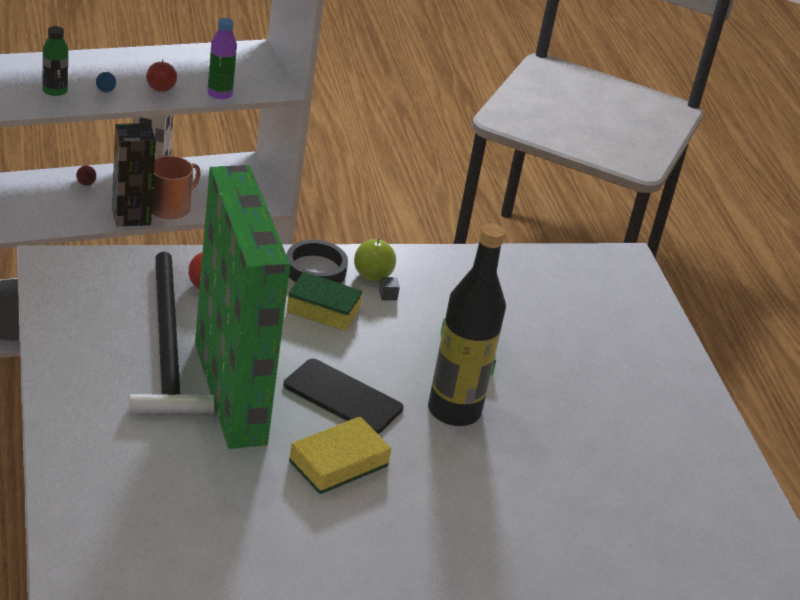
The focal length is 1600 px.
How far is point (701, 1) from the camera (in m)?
3.555
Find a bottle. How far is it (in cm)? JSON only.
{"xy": [470, 337], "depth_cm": 208.9}
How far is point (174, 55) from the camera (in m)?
3.297
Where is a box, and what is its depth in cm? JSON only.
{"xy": [240, 305], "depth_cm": 195.1}
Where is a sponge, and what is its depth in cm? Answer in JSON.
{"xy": [339, 455], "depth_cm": 205.3}
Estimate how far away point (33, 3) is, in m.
4.596
